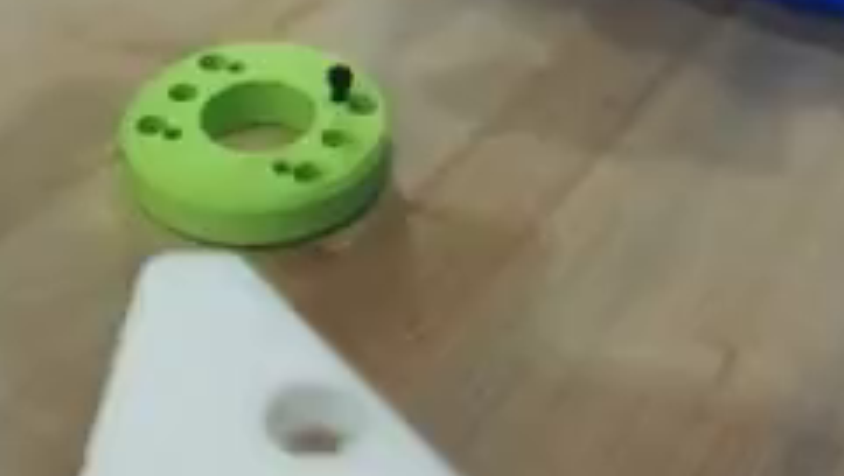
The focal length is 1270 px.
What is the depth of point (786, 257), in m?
0.413
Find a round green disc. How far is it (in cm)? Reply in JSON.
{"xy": [253, 134], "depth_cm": 44.3}
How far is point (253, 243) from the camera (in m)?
0.398
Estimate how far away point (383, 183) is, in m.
0.426
